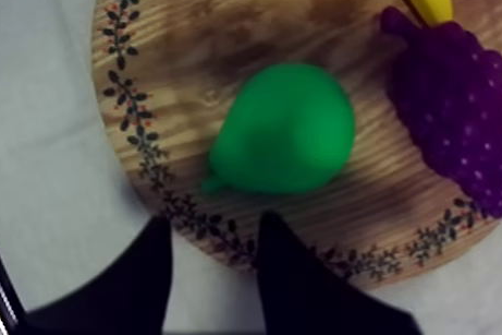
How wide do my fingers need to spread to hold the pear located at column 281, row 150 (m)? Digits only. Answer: 0.064
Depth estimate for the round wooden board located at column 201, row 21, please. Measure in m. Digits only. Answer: 0.250
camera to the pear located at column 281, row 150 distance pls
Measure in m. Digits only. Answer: 0.193
